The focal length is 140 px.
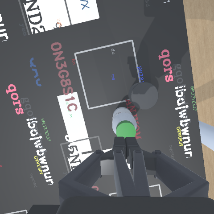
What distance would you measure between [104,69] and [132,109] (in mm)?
109

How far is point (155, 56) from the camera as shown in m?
0.296

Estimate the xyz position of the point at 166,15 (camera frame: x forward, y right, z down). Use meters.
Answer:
(0.283, 0.122, -0.188)

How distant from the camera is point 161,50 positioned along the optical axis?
0.293 metres

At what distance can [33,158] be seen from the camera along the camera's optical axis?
34.7 cm

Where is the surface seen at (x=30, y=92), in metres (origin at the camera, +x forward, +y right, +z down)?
(0.323, -0.170, -0.032)

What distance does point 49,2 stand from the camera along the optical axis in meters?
0.292

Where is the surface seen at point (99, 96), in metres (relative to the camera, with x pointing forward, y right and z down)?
(0.316, -0.016, -0.025)

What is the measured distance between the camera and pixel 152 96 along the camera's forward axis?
0.262 meters

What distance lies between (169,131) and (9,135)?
372 mm

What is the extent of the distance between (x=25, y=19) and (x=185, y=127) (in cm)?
41.8

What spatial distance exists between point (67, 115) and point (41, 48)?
0.499ft

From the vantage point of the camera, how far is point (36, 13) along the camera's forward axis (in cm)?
29.7

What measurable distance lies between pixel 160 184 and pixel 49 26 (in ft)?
1.442

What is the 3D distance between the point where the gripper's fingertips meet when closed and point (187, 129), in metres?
0.242

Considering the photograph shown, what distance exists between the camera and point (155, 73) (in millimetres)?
301

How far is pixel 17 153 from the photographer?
13.67 inches

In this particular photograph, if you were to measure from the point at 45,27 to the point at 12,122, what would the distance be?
0.732 feet

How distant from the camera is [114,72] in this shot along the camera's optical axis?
30.6 cm
